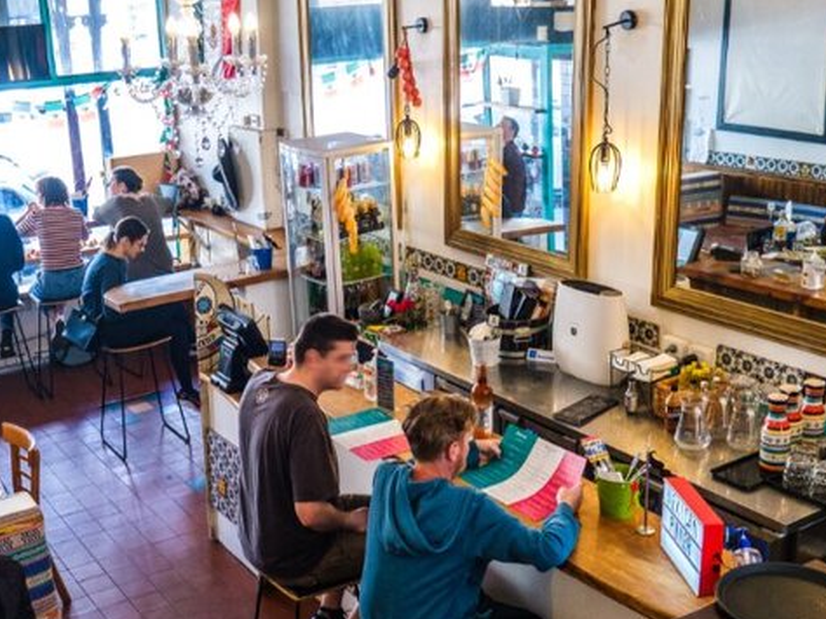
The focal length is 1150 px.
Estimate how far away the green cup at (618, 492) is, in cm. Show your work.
Edge pixels: (615, 469), (615, 521)
True size ≈ 16.8 cm
Apparent size = 521 - 469 = 52 px
Depth = focal length * true size / apparent size = 1150 * 16.8 / 52 = 371.5 cm
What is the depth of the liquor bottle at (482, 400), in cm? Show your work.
Edge pixels: (482, 364), (482, 437)
True size ≈ 30.1 cm
Apparent size = 437 - 364 = 73 px
Depth = focal length * true size / apparent size = 1150 * 30.1 / 73 = 474.2 cm
